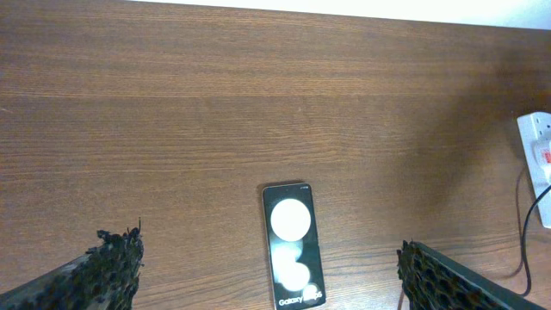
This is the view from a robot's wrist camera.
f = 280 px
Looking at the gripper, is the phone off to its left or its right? Right.
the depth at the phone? About 15.1 inches.
